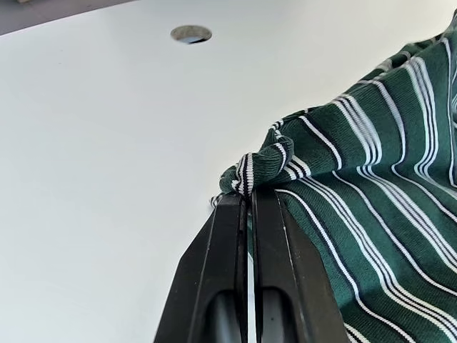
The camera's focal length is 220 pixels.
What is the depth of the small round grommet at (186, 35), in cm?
31.4
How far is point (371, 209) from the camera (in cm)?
11.7
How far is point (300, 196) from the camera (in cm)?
10.7
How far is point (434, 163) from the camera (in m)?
0.141
